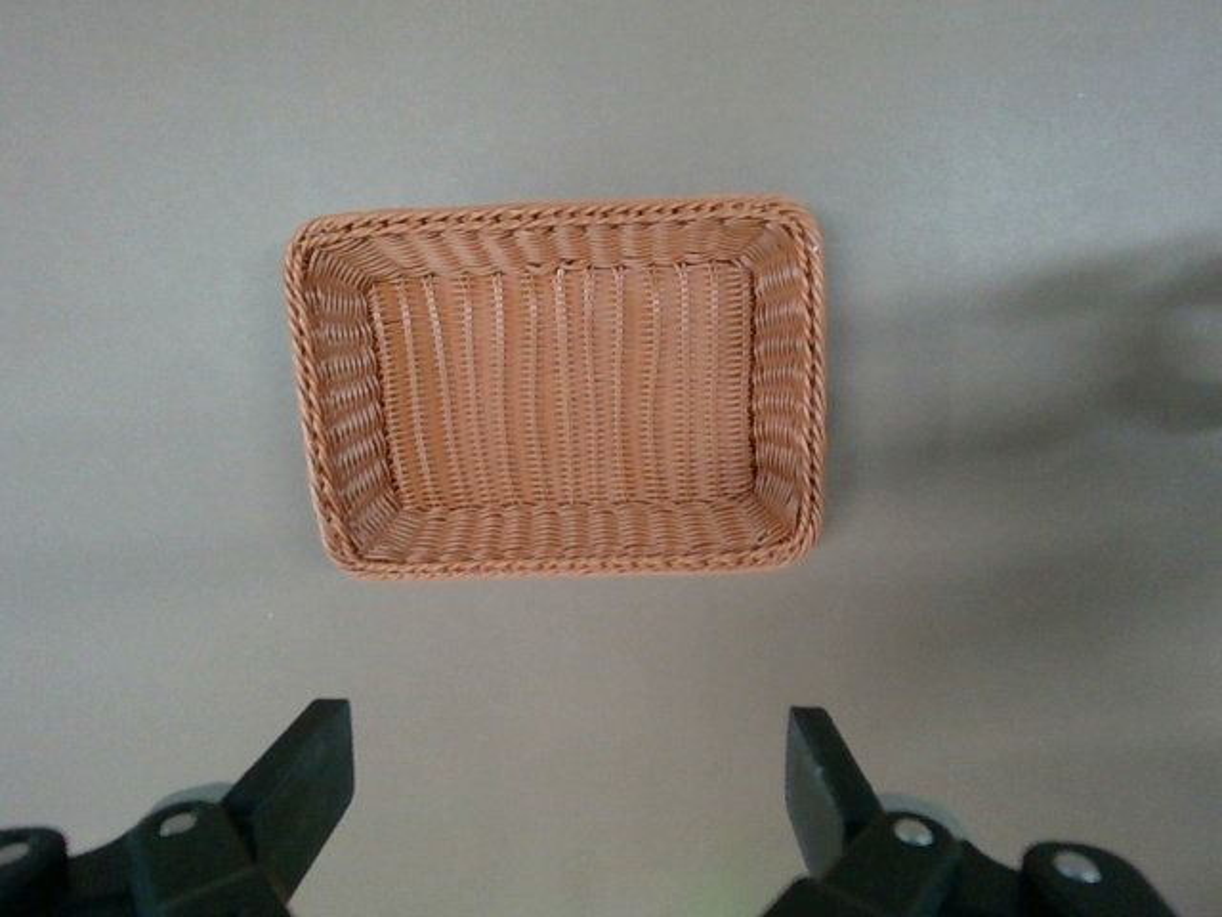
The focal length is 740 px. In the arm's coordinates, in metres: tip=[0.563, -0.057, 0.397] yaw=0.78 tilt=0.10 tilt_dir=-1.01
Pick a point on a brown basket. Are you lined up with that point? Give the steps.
Brown basket: pixel (327, 383)
Going straight down, the gripper lands at: (614, 453)
Gap right in the picture ≈ -0.193 m
Gap up in the picture ≈ 0.060 m
Picture right, in the arm's axes = (cos(yaw), sin(yaw)) = (cos(0.78), sin(0.78)) = (0.711, 0.703)
Picture up, in the arm's axes = (-sin(yaw), cos(yaw)) = (-0.703, 0.711)
Move = gap right * picture right + gap up * picture up = -0.193 * (0.711, 0.703) + 0.060 * (-0.703, 0.711) = (-0.179, -0.093) m
Goal = tip + move = (0.563, -0.057) + (-0.179, -0.093) = (0.384, -0.150) m
Length of the move = sqrt((-0.179)^2 + (-0.093)^2) = 0.202 m
Lined up (within 0.02 m)? 0.202 >= 0.02, so no
